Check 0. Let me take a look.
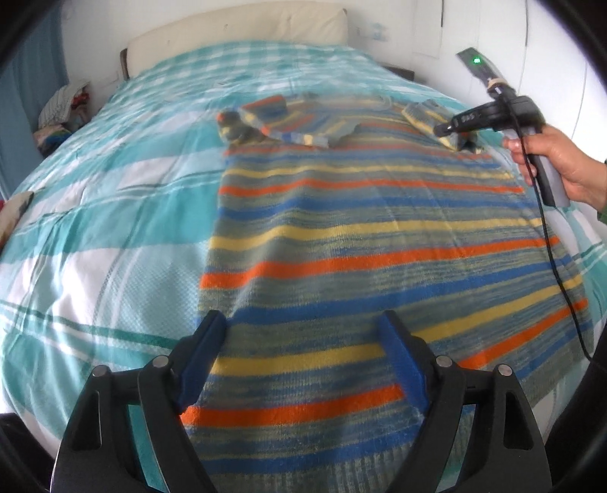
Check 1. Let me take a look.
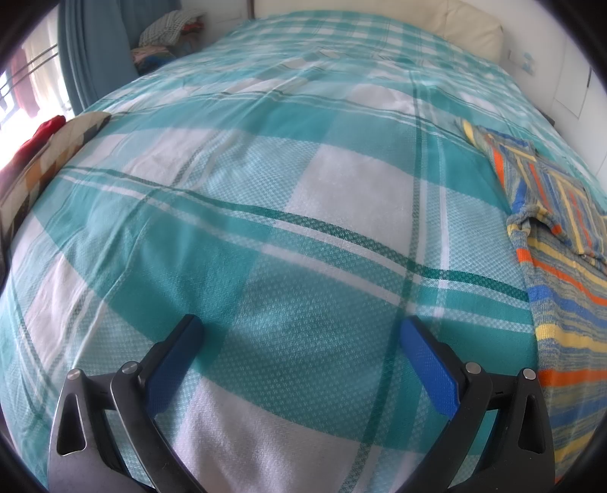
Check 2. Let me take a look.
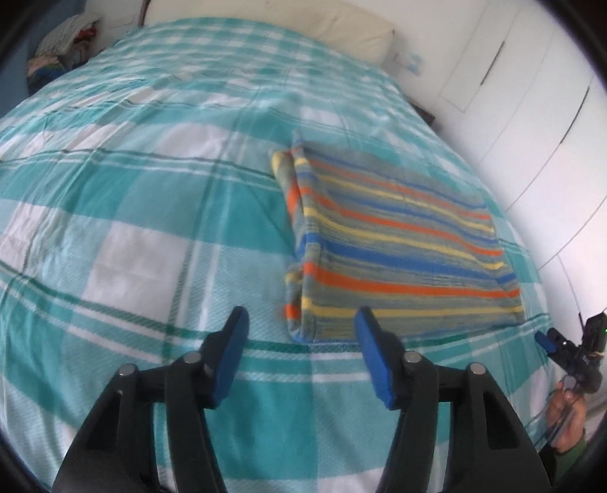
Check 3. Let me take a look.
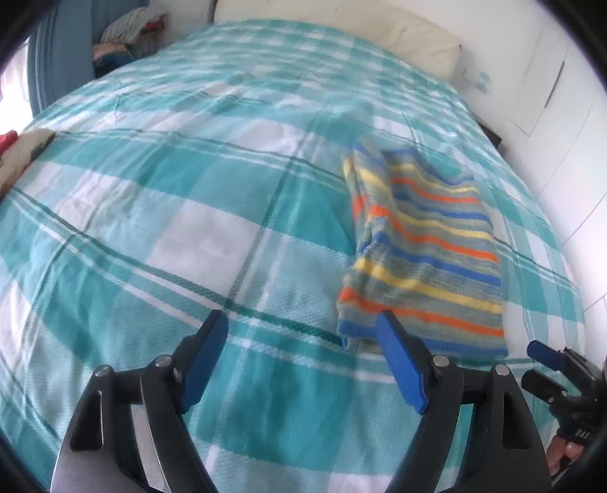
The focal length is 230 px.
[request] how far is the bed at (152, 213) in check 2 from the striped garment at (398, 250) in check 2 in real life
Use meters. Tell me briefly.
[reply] My estimate is 0.23 meters.
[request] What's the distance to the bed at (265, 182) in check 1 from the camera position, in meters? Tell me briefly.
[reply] Roughly 0.14 meters from the viewpoint.
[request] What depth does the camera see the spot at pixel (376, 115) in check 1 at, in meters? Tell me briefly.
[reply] Close to 0.19 meters.
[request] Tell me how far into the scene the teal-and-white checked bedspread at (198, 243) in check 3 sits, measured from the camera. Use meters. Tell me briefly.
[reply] 0.17 meters from the camera.
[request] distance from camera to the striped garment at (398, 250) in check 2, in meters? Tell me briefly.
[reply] It's about 0.22 meters away.
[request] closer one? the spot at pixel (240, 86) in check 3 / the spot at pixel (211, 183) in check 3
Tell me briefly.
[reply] Pretty sure it's the spot at pixel (211, 183) in check 3.
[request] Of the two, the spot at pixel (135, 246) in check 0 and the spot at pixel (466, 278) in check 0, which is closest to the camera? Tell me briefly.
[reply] the spot at pixel (466, 278) in check 0
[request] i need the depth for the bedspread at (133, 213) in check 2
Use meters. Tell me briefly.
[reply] About 0.16 meters.
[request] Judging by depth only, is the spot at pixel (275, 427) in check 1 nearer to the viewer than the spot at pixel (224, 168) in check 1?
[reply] yes
